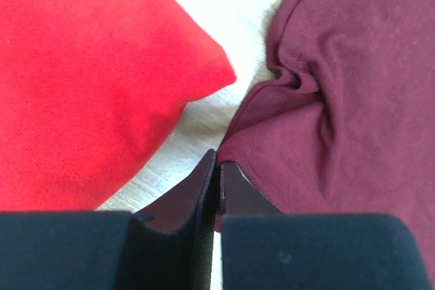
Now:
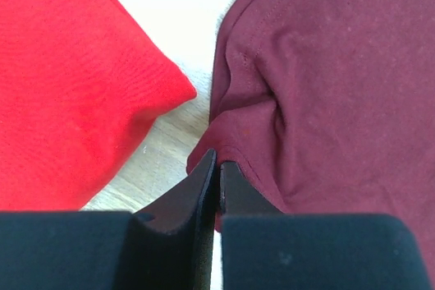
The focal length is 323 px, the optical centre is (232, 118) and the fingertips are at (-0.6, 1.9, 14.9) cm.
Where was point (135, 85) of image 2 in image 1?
[172, 67]
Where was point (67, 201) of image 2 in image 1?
[94, 193]
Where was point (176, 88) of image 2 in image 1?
[216, 71]
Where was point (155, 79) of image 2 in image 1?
[195, 61]
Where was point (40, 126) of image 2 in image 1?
[70, 112]
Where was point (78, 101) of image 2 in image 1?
[111, 85]
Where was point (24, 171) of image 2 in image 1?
[49, 158]
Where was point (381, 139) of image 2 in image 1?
[419, 143]
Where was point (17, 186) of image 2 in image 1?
[41, 176]
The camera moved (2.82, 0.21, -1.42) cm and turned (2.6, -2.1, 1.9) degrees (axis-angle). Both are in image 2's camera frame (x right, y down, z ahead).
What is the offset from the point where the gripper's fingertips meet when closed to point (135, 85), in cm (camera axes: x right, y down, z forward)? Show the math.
Match in image 1: (172, 67)
Lens distortion: small
With the camera's turn undone = (172, 67) rotated by (-2.6, 2.1, -1.9) degrees = (183, 84)
Disparity in x = 183 − 135 = 48 px
Pixels from centre = 183 − 232 = -49 px
Depth = (focal length × move right − pixels from centre × move ahead) / disparity = (323 × 2.82 − (-49) × (-1.42)) / 48 = (910.86 − 69.58) / 48 = 841.28 / 48 = 17.5 cm
Right of the camera = (x − centre x) × depth / focal length = (135 − 232) × 17.5 / 323 = -5.3 cm
Down from the camera = (y − centre y) × depth / focal length = (85 − 118) × 17.5 / 323 = -1.8 cm
Offset = (right, down, depth) − fingertips = (-5.3, -1.8, 17.5) − (-0.6, 1.9, 14.9) = (-4.7, -3.7, 2.6) cm
Between the fingers? no
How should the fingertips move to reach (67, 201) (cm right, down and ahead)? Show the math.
Match in image 1: (94, 193)
Lens distortion: small
With the camera's turn undone = (94, 193) rotated by (-2.6, 2.1, -1.9) degrees = (109, 212)
Disparity in x = 109 − 67 = 42 px
Pixels from centre = 109 − 232 = -123 px
Depth = (focal length × move right − pixels from centre × move ahead) / disparity = (323 × 2.82 − (-123) × (-1.42)) / 42 = (910.86 − 174.66) / 42 = 736.2 / 42 = 17.5 cm
Right of the camera = (x − centre x) × depth / focal length = (67 − 232) × 17.5 / 323 = -8.9 cm
Down from the camera = (y − centre y) × depth / focal length = (201 − 118) × 17.5 / 323 = 4.5 cm
Offset = (right, down, depth) − fingertips = (-8.9, 4.5, 17.5) − (-0.6, 1.9, 14.9) = (-8.3, 2.6, 2.6) cm
Between the fingers? no
